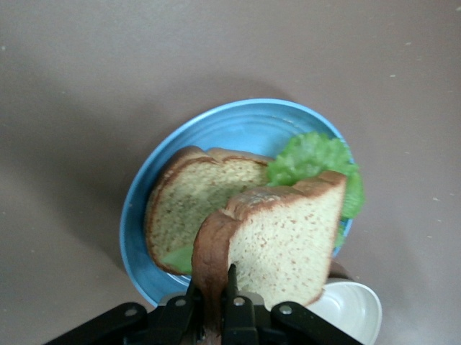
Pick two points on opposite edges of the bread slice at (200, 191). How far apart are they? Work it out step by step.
True size ≈ 9.4 cm
Edge pixels: (149, 252), (235, 150)
Size in the image = √((235 - 149)² + (252 - 150)²) = 133 px
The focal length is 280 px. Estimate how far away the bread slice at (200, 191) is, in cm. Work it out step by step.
Distance = focal length × true size / size in the image = 280 × 9.4 / 133 = 19.8 cm
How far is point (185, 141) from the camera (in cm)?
19.7
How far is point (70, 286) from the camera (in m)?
0.216
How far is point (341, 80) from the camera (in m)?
0.229
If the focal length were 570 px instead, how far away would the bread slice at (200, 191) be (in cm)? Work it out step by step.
Distance = focal length × true size / size in the image = 570 × 9.4 / 133 = 40.3 cm
